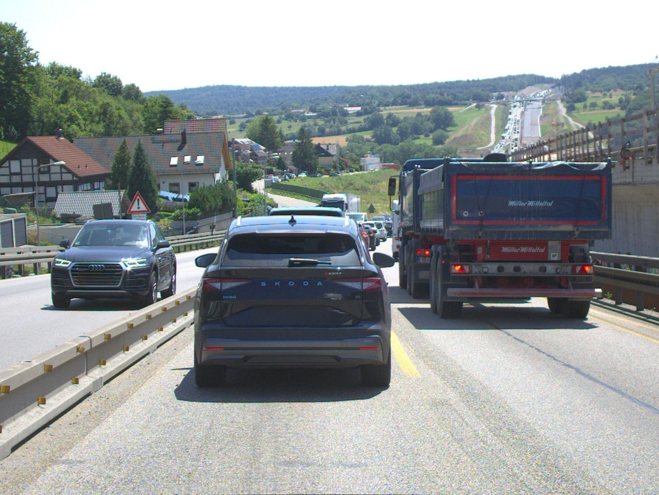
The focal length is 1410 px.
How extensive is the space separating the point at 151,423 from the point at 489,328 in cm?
1039

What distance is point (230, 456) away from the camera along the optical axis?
9.28 metres

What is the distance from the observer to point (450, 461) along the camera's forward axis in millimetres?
9014

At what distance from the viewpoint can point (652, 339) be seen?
18.5 metres

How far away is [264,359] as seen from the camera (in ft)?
39.5

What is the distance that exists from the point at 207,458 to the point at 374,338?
3356 mm

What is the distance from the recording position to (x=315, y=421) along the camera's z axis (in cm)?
1095

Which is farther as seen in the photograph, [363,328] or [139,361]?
[139,361]

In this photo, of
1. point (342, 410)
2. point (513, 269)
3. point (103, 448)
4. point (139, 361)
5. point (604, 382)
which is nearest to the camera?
point (103, 448)

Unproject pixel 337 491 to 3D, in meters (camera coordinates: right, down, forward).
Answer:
(0.04, 1.39, 8.13)

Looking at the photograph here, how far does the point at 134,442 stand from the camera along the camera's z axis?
389 inches

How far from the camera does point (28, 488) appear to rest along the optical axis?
26.9 feet

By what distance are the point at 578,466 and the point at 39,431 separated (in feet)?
12.2

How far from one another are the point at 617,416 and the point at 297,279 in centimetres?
289

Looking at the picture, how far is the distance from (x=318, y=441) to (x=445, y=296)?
14119 mm

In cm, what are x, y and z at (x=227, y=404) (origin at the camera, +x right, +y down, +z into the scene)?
(-86, 132, 1202)

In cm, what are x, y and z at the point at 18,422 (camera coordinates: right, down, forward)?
(-212, 118, 962)

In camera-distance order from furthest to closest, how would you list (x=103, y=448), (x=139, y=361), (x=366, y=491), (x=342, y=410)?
1. (x=139, y=361)
2. (x=342, y=410)
3. (x=103, y=448)
4. (x=366, y=491)

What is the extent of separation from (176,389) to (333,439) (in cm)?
352

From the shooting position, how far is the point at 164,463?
9008 mm

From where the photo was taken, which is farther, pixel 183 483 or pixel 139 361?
pixel 139 361

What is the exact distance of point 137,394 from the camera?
12.8 m

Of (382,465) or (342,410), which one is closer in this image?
(382,465)
